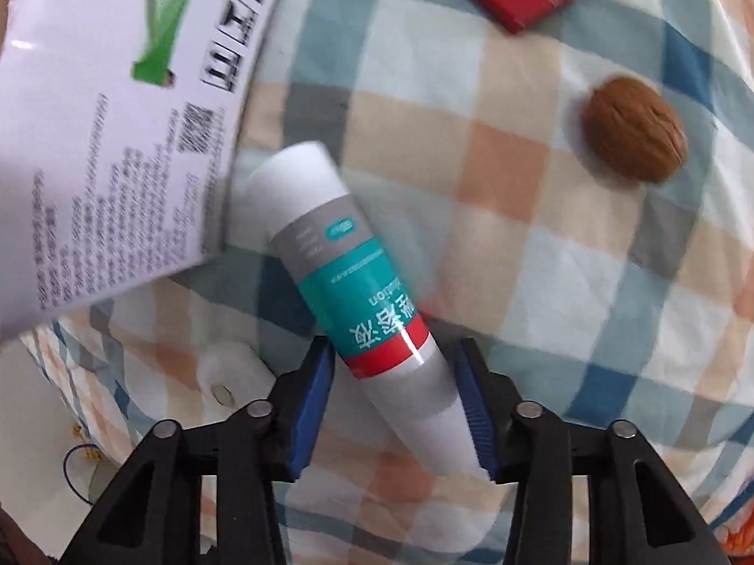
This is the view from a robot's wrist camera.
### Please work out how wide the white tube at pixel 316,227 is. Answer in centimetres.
3.2

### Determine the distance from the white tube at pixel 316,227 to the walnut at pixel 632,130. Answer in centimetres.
11.4

